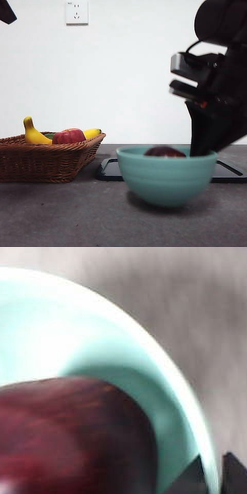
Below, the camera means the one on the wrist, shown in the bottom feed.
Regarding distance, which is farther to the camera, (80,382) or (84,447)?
(80,382)

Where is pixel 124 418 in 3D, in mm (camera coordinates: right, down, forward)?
(0, 15, 143)

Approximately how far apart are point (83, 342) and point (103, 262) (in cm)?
3.9

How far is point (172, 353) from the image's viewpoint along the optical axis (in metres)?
0.172

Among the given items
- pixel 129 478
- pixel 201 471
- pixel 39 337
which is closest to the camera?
pixel 201 471

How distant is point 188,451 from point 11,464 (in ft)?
0.197

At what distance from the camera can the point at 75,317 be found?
0.149m

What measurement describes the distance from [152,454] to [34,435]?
44mm

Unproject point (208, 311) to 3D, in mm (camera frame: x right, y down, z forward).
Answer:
(31, -22, 166)

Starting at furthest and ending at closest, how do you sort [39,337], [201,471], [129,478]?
1. [39,337]
2. [129,478]
3. [201,471]

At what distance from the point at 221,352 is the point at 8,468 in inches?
3.27

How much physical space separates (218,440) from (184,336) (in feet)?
0.132

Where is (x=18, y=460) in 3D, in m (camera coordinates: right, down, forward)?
(-0.024, 0.022, 0.118)

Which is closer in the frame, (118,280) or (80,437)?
(80,437)

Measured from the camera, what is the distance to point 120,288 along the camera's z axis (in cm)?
18.0

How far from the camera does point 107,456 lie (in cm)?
12.9

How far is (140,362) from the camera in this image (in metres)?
0.159

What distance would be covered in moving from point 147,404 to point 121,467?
3.6 cm

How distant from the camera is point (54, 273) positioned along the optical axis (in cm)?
19.1

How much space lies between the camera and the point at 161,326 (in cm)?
17.4

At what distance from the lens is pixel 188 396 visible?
0.376ft

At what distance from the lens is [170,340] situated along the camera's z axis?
0.172 meters

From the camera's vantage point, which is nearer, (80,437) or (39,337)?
(80,437)
